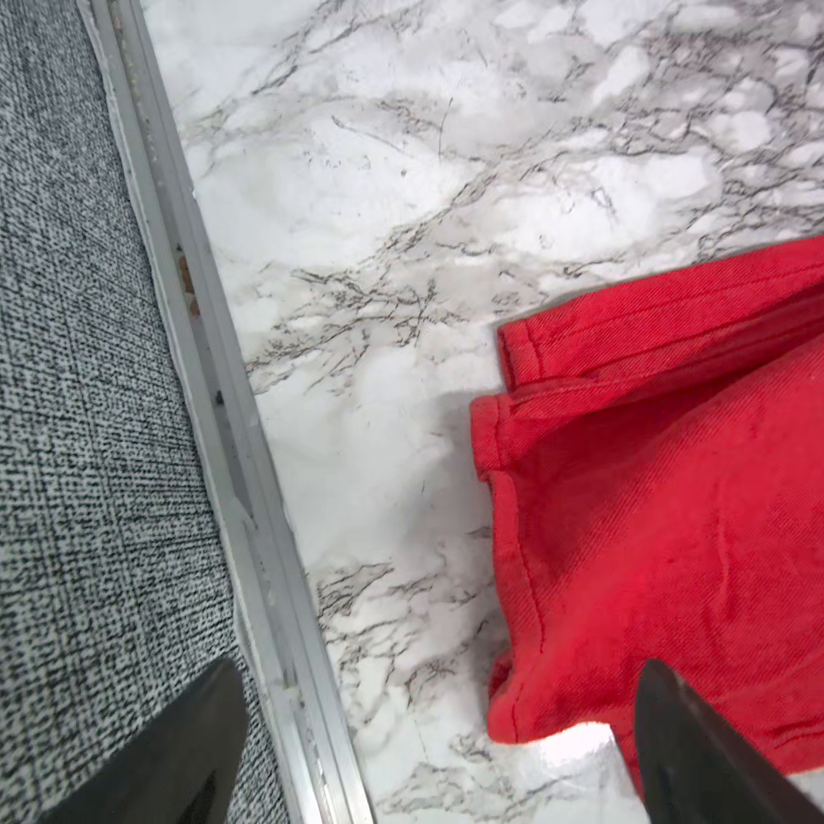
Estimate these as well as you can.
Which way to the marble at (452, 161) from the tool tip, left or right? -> right
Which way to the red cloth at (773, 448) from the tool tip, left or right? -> right
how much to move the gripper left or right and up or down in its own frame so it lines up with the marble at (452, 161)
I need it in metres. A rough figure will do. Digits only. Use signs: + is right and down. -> 0.01, -0.09
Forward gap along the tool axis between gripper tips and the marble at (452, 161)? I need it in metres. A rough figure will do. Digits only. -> 0.22
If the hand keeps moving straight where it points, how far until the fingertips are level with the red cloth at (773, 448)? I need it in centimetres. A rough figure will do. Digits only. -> 12
